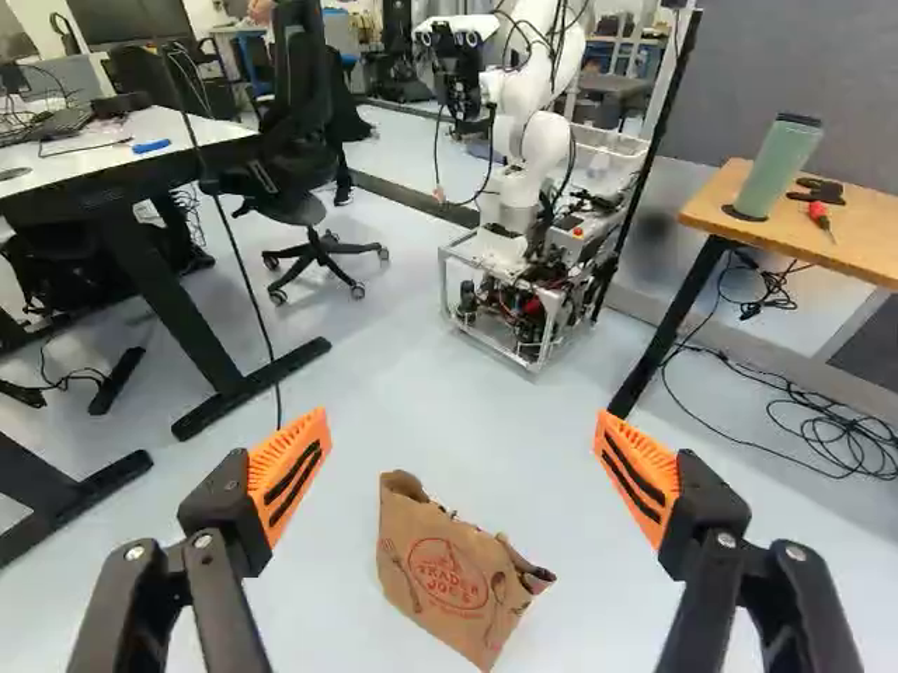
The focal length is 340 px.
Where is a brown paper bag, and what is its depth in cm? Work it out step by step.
Position in the image: (445, 583)
Endpoints: (377, 519), (518, 622)
Size in the image = √((518 - 377)² + (622 - 519)²) = 175 px
Real size ≈ 33.3 cm
Depth = focal length · real size / size in the image = 340 · 33.3 / 175 = 64.7 cm
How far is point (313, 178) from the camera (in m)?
1.40
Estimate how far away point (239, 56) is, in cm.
492.2
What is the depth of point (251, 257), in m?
1.96
